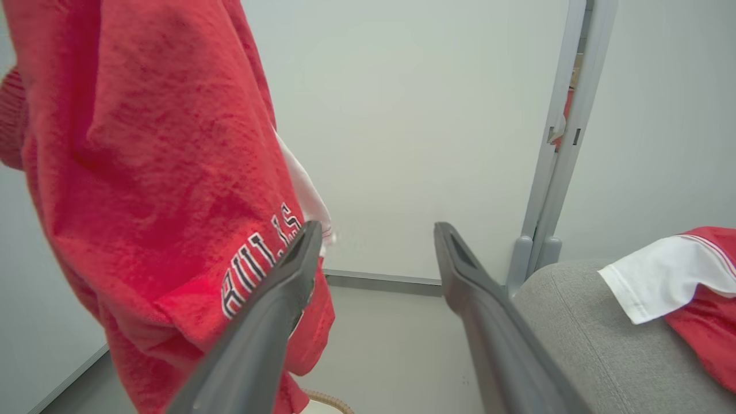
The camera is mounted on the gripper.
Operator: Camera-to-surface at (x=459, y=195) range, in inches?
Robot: 27.3
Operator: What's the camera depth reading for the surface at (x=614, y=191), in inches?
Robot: 24.6
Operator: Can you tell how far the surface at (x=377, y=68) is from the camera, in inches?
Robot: 24.0
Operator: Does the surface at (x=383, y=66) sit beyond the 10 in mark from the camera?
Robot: yes
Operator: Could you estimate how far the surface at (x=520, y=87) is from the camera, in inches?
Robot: 22.8
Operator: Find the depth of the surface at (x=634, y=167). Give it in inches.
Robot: 23.5
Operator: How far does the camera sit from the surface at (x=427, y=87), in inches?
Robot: 24.0
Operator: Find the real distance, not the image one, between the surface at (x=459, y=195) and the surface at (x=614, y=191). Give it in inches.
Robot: 13.4
